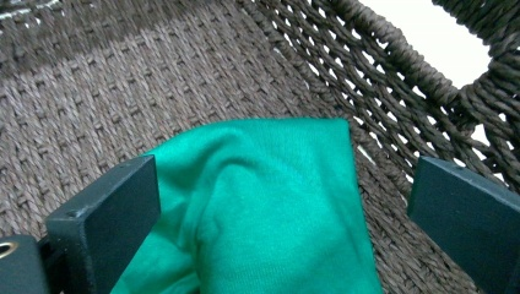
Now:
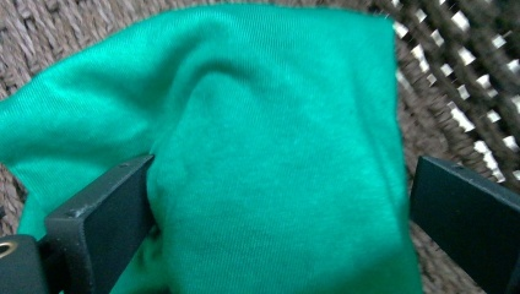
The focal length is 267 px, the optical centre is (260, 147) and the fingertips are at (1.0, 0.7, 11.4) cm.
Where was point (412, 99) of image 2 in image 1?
[375, 169]
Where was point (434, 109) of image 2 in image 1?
[392, 175]
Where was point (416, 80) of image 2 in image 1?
[375, 154]
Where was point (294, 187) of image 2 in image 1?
[286, 233]
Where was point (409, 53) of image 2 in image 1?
[367, 136]
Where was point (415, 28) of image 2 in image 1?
[366, 121]
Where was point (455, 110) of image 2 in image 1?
[407, 175]
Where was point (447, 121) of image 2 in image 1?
[403, 184]
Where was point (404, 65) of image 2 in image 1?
[365, 144]
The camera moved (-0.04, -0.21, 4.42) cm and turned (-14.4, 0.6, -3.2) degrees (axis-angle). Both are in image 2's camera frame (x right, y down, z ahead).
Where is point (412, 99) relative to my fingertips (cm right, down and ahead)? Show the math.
Match in image 1: (375, 169)
Lens distortion: small
With the camera's turn undone = (375, 169) rotated by (14.4, -0.6, 3.2) degrees = (373, 108)
Shift in x = 373 − 412 = -39 px
Pixels from centre = 373 − 260 = 113 px
Depth = (focal length × move right − pixels from centre × move ahead) ÷ shift = (267 × (-0.04) − 113 × 4.42) ÷ (-39) = (-10.68 − 499.46) ÷ (-39) = -510.14 ÷ (-39) = 13.1 cm
Right of the camera = (x − centre x) × depth ÷ focal length = (412 − 260) × 13.1 ÷ 267 = 7.5 cm
Down from the camera = (y − centre y) × depth ÷ focal length = (99 − 147) × 13.1 ÷ 267 = -2.4 cm
Offset = (right, down, depth) − fingertips = (7.5, -2.4, 13.1) − (1.0, 0.7, 11.4) = (6.5, -3.1, 1.7) cm
Between the fingers? no
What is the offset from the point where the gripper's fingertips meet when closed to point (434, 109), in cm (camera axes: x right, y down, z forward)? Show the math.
Match in image 1: (392, 175)
Lens distortion: small
With the camera's turn undone = (392, 175) rotated by (14.4, -0.6, 3.2) degrees = (389, 115)
Shift in x = 389 − 434 = -45 px
Pixels from centre = 389 − 260 = 129 px
Depth = (focal length × move right − pixels from centre × move ahead) ÷ shift = (267 × (-0.04) − 129 × 4.42) ÷ (-45) = (-10.68 − 570.18) ÷ (-45) = -580.86 ÷ (-45) = 12.9 cm
Right of the camera = (x − centre x) × depth ÷ focal length = (434 − 260) × 12.9 ÷ 267 = 8.4 cm
Down from the camera = (y − centre y) × depth ÷ focal length = (109 − 147) × 12.9 ÷ 267 = -1.8 cm
Offset = (right, down, depth) − fingertips = (8.4, -1.8, 12.9) − (1.0, 0.7, 11.4) = (7.4, -2.5, 1.5) cm
Between the fingers? no
